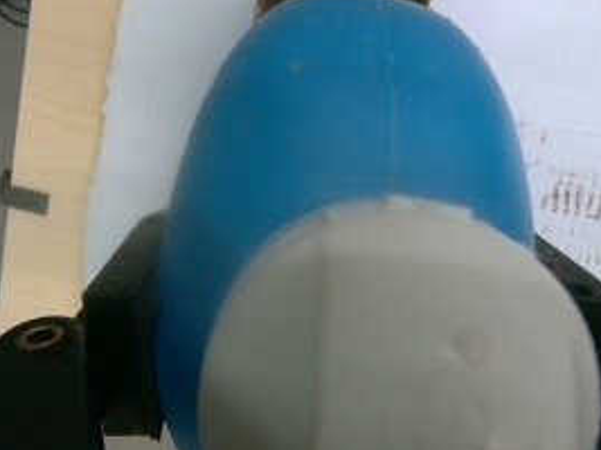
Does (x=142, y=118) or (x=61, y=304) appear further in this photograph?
(x=61, y=304)

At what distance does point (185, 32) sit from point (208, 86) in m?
0.05

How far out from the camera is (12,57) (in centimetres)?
101.9

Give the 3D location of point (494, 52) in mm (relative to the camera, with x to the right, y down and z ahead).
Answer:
(177, -158, 451)

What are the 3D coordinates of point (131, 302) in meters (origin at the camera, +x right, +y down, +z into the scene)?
(-0.029, 0.013, 0.082)

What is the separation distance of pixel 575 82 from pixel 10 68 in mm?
1073

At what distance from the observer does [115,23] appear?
434mm

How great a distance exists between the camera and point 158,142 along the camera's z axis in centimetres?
44.3

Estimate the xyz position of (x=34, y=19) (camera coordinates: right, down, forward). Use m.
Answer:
(-0.246, -0.191, 0.432)

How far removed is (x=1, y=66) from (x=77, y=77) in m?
0.76

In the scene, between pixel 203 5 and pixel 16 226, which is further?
pixel 16 226

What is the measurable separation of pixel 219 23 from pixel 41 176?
0.22 metres

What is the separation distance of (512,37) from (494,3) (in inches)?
1.37

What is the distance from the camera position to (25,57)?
43.7 cm

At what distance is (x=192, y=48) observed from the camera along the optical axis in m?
0.43

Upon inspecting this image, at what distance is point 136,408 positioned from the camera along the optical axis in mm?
87

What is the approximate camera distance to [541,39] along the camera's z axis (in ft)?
1.48

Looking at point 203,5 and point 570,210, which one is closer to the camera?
point 203,5

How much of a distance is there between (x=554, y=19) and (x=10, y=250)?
56.0 centimetres

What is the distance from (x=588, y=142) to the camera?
470 millimetres

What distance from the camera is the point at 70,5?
0.43 metres
